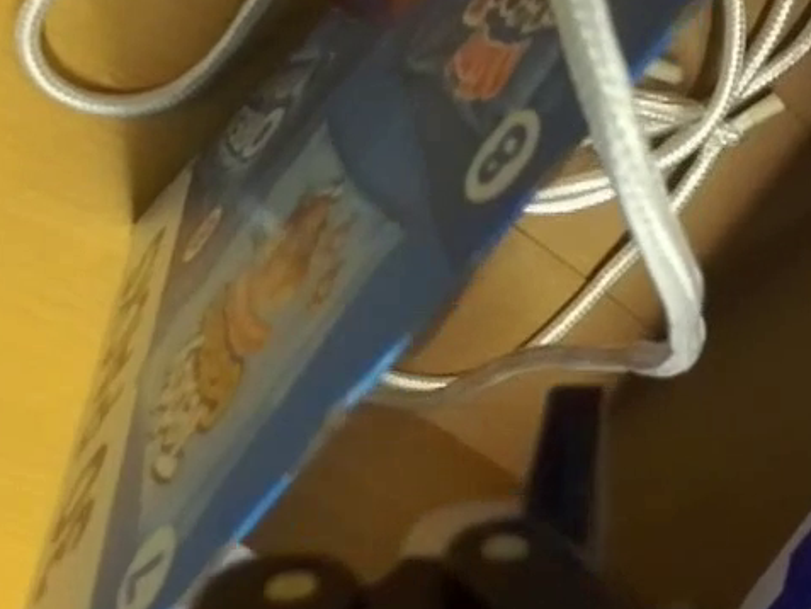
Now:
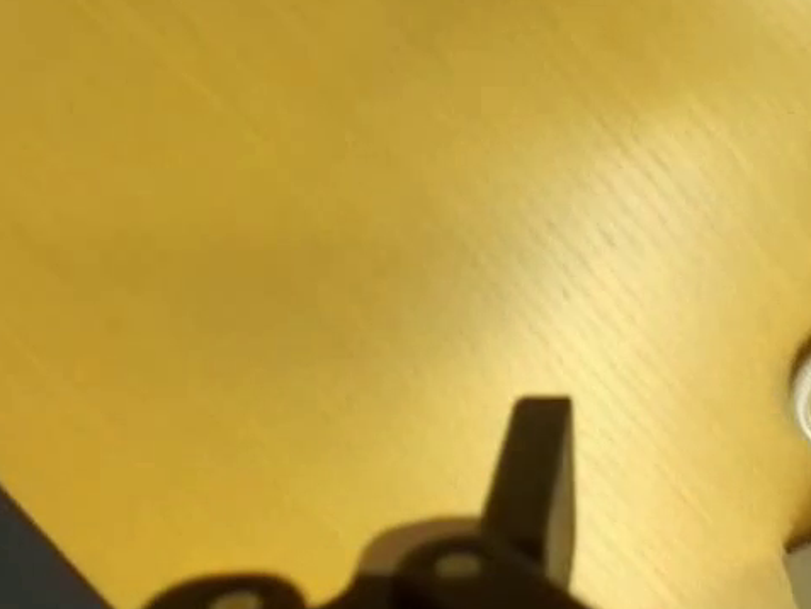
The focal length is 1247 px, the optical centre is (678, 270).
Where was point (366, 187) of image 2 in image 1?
out of view
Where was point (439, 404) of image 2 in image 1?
out of view
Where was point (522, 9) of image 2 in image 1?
out of view
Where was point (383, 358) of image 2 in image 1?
out of view
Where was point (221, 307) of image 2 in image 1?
out of view
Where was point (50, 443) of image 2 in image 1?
out of view
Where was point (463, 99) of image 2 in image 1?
out of view
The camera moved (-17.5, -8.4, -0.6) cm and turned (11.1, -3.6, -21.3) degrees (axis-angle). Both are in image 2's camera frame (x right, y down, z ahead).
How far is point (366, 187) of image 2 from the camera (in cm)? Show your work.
In image 1: out of view, so can't triangulate
Depth by eye: about 36.0 cm
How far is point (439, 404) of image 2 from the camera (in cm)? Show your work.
In image 1: out of view, so can't triangulate
Depth by eye: about 38.2 cm
